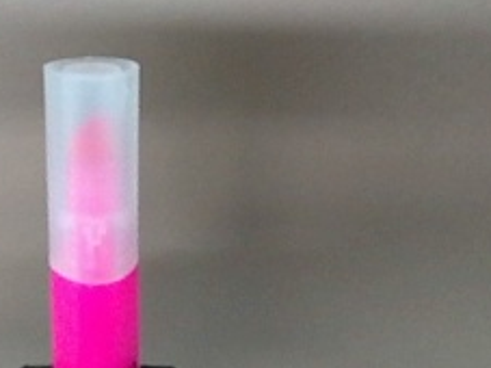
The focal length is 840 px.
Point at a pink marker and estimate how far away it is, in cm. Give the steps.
Location: (89, 92)
Edges: (52, 334), (137, 334)
Apparent size = 137 - 52 = 85 px
True size: about 1.5 cm
Depth = focal length * true size / apparent size = 840 * 1.5 / 85 = 14.8 cm
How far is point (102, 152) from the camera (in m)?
0.14
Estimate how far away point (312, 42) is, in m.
0.25
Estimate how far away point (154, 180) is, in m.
0.27
